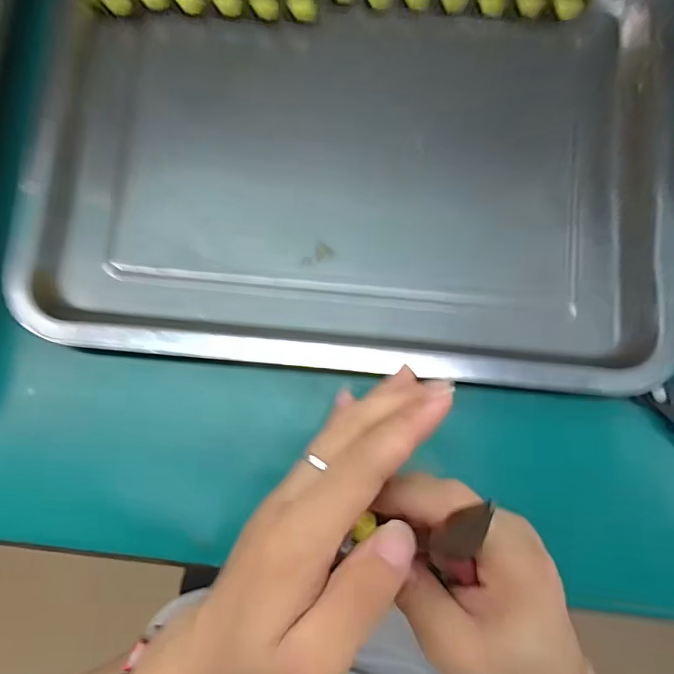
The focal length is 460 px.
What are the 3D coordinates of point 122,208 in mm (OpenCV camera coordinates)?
(-139, -78, 292)

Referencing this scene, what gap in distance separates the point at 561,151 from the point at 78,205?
0.307 metres

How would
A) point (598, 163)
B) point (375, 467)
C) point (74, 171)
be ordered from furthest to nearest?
point (598, 163) → point (74, 171) → point (375, 467)

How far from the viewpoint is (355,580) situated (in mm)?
154

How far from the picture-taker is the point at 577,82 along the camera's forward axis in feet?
1.111

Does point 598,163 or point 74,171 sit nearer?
point 74,171

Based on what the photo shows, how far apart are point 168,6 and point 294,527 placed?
0.340 m

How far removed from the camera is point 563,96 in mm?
335

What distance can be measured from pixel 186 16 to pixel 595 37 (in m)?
0.272

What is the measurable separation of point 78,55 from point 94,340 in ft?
0.621

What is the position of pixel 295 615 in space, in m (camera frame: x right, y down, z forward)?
(-0.015, 0.100, 0.150)

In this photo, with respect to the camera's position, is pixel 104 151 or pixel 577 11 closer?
pixel 104 151

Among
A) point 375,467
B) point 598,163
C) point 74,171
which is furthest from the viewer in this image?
point 598,163

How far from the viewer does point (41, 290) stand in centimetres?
25.7

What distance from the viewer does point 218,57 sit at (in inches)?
13.15

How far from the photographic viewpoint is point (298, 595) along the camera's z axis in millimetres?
152

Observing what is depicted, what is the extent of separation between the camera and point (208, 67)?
0.332 m

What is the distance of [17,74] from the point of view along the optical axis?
0.923 ft

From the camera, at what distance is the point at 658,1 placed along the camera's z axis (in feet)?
1.143

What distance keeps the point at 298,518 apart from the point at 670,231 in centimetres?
28.3

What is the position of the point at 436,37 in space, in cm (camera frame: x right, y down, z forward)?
(6.2, -19.5, 34.6)

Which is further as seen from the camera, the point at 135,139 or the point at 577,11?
the point at 577,11

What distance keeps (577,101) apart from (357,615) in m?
0.337
